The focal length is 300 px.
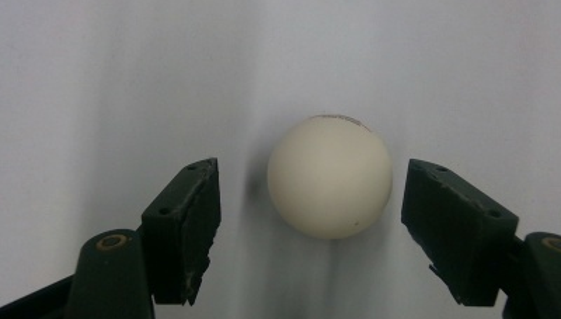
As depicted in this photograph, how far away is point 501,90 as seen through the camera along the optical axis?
11.4 cm

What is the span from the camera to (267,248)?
12.0 cm

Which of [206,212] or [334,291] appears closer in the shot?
[206,212]

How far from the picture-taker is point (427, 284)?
114mm

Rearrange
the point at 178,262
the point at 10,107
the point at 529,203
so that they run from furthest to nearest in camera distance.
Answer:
the point at 10,107 > the point at 529,203 > the point at 178,262

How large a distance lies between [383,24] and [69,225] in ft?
0.504

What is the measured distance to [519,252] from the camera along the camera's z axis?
6.2cm

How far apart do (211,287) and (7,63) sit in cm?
13.1

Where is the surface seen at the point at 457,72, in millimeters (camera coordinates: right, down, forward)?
(69, -34, 116)

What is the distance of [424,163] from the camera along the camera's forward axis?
8.9 cm

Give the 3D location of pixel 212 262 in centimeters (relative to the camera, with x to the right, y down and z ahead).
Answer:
(-2.7, 4.1, 12.2)

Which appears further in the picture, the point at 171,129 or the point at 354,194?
the point at 171,129

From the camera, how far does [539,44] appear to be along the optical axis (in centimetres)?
11.4

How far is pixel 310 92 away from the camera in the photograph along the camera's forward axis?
0.397 ft

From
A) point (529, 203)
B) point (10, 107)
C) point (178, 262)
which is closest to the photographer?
point (178, 262)

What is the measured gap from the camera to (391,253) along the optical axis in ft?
0.379

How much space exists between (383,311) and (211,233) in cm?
7.5

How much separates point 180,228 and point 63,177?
0.315 ft

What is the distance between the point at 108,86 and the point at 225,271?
92 millimetres

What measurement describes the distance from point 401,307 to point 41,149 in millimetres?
162

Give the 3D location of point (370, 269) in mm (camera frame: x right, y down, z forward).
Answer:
(35, 42, 116)

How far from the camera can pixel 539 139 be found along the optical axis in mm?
112

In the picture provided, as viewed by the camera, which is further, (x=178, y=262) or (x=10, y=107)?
(x=10, y=107)
